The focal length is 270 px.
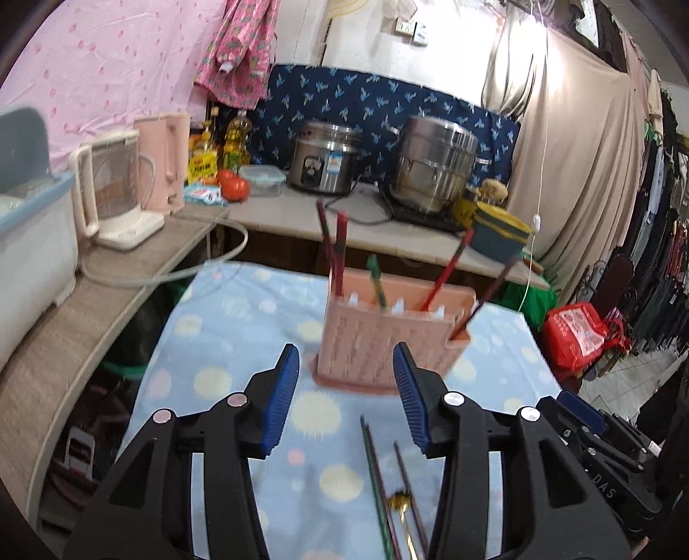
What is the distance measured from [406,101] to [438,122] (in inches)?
14.79

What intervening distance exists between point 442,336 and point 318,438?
18.4 centimetres

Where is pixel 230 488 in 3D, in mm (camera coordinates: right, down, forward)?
(-27, 49, 44)

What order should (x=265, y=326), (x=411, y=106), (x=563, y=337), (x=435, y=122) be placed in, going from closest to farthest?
(x=265, y=326) → (x=435, y=122) → (x=563, y=337) → (x=411, y=106)

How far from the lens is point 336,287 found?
24.8 cm

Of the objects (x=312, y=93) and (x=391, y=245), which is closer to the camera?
(x=391, y=245)

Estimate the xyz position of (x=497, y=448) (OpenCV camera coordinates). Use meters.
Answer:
(0.048, 0.053, 0.061)

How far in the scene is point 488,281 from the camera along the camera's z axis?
868 mm

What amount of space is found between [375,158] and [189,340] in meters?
1.07

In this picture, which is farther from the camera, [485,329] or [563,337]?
[563,337]

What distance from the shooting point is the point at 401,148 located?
0.80 m

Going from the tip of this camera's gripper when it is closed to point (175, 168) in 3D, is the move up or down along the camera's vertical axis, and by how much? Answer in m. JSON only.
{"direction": "up", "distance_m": 0.278}

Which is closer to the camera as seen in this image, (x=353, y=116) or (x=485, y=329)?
(x=485, y=329)

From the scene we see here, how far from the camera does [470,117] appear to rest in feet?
3.09

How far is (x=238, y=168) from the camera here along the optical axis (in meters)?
0.87

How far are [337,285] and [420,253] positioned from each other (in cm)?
49.4

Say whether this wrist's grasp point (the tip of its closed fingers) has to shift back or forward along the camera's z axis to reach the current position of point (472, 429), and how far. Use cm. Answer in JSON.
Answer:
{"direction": "back", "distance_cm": 7.0}

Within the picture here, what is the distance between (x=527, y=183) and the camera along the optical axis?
93.2 cm

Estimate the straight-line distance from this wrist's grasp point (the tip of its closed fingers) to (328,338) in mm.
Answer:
162

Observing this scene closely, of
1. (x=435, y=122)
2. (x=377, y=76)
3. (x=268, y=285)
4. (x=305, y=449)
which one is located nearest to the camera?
(x=305, y=449)

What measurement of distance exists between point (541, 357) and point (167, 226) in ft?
2.87

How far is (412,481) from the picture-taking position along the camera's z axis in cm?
23.1

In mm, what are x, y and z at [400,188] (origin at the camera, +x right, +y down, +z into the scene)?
(189, -308, 851)

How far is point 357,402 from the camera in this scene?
31.8 cm

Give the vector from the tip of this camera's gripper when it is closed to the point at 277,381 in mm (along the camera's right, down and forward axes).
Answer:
(-25, 2, -40)

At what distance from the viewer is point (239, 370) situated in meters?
0.32

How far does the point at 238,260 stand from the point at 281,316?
0.47 meters
